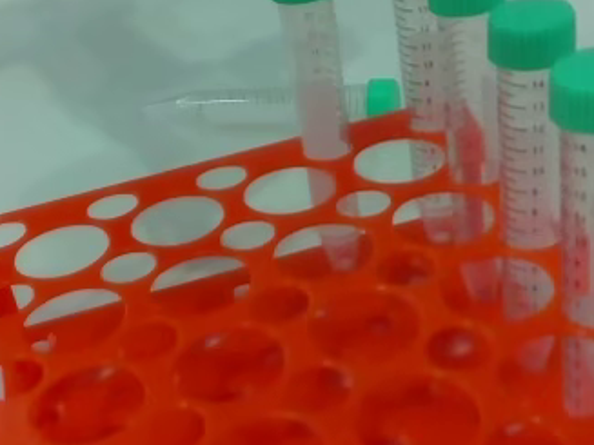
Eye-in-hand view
Quick one: point (106,327) or point (255,71), which is farther out from the camera? -> Point (255,71)
farther from camera: point (31,180) than point (573,131)? (yes/no) -> Yes
Camera-to-point (289,429) range? -> 27.1 centimetres
